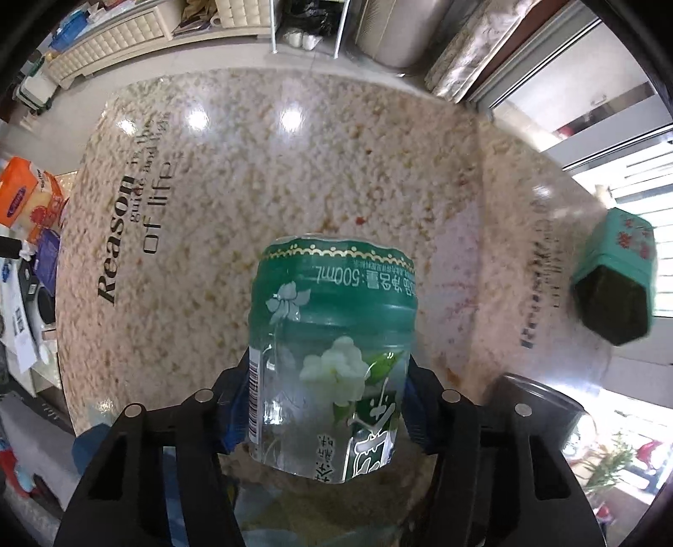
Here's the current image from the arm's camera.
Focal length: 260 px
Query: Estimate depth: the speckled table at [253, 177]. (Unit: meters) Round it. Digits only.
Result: 0.14
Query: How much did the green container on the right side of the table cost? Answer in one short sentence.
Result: I can't tell its price from the photo.
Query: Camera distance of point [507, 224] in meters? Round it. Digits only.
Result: 0.16
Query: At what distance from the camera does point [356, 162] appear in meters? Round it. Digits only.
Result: 0.15
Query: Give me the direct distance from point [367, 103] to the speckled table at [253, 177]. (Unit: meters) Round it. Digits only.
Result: 0.10
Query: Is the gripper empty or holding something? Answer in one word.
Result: Holding
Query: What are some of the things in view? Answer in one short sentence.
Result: There is a bottle with a green and clear flower-print label, a speckled tabletop with printed words, a green container, a dark metallic cup and a black gripper.
